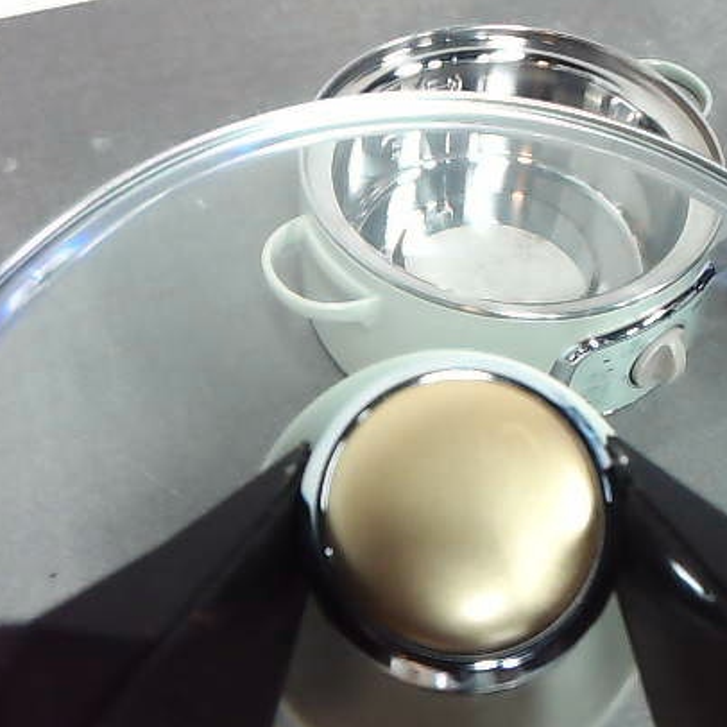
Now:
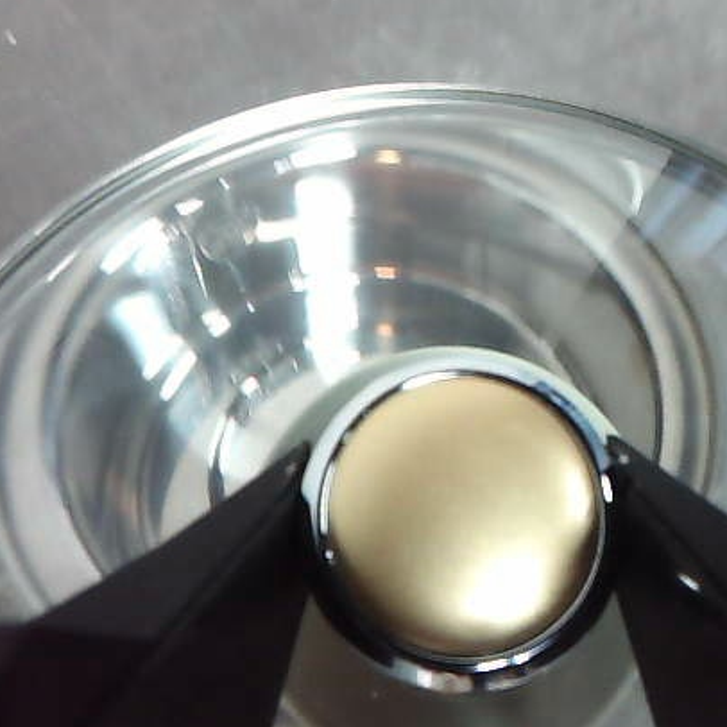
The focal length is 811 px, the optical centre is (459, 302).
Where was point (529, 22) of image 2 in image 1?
[672, 32]
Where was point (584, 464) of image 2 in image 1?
moved
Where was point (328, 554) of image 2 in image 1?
moved
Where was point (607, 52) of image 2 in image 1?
out of view
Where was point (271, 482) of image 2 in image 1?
on the gripper
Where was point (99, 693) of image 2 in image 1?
on the gripper
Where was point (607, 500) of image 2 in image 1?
moved
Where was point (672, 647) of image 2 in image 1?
on the gripper
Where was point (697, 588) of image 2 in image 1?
on the gripper
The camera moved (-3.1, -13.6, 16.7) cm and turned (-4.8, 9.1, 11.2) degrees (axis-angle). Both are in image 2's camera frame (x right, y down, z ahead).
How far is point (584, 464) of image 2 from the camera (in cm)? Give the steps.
Same point in image 1: it moved, so can't triangulate
Estimated depth ≈ 11.0 cm
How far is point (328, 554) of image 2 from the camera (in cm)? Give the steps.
Same point in image 1: it moved, so can't triangulate
Estimated depth ≈ 10.4 cm
